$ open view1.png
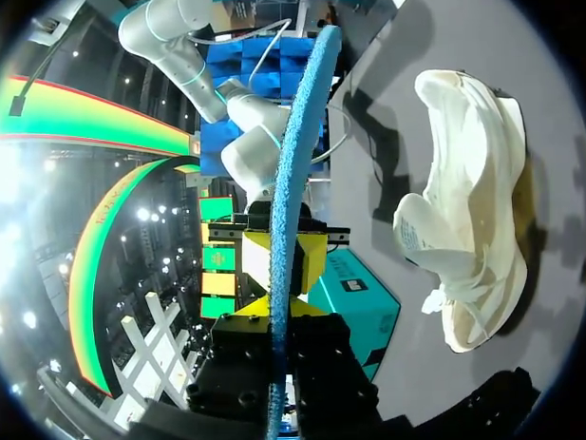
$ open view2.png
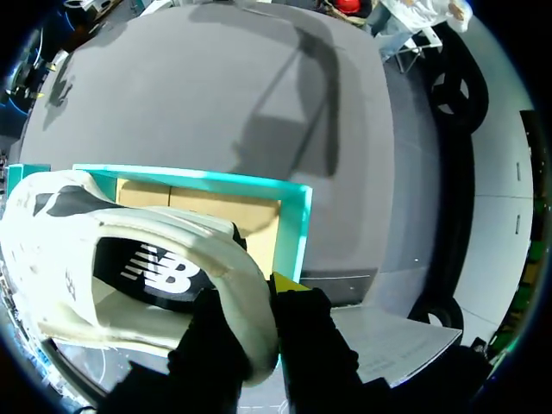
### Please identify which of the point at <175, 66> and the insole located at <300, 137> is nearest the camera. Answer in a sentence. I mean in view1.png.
Comparing the point at <175, 66> and the insole located at <300, 137>, the smaller distance from the camera belongs to the insole located at <300, 137>.

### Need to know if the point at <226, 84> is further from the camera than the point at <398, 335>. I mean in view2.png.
yes

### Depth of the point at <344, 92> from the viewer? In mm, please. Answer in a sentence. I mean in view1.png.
The point at <344, 92> has a depth from the camera of 601 mm.

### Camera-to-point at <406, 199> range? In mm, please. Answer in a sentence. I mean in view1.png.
The distance between the lens and the point at <406, 199> is 134 mm.

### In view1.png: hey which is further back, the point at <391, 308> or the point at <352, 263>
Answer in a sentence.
Of the point at <391, 308> and the point at <352, 263>, the more distant from the viewpoint is the point at <352, 263>.

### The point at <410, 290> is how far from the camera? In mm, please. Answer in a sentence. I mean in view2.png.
Along the camera's viewing axis, the point at <410, 290> is 1327 mm out.

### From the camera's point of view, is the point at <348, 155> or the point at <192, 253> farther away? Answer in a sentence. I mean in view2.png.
Between the point at <192, 253> and the point at <348, 155>, the greater distance from the camera belongs to the point at <348, 155>.

